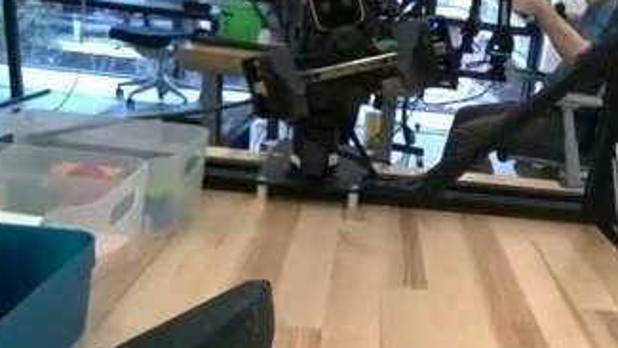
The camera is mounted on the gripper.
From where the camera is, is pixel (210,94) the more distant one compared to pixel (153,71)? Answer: nope
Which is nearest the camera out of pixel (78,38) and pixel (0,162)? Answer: Pixel (0,162) is closer.
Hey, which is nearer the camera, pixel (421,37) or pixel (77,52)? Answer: Pixel (421,37) is in front.
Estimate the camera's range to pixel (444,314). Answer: It's 1.6 ft away.
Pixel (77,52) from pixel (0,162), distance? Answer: The distance is about 13.5 ft.
